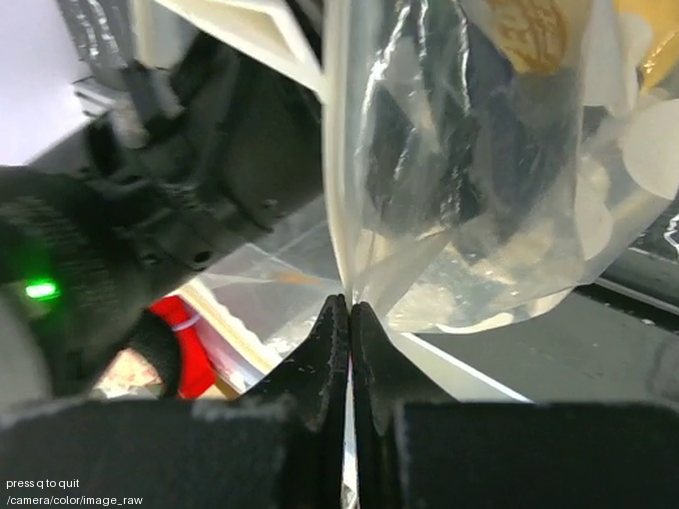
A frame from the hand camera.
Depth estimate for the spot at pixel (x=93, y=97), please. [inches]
Its depth is about 28.2 inches.

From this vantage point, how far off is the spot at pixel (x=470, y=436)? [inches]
1.3 inches.

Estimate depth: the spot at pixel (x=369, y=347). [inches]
Around 4.1 inches.

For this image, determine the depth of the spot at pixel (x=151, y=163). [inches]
About 5.4 inches from the camera.

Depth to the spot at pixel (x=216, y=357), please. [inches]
The spot at pixel (x=216, y=357) sits about 38.7 inches away.

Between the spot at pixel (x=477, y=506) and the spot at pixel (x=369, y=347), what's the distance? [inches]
Roughly 2.9 inches.

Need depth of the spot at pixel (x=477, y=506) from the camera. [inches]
Roughly 1.2 inches.

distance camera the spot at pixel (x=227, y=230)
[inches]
Roughly 5.9 inches from the viewpoint.

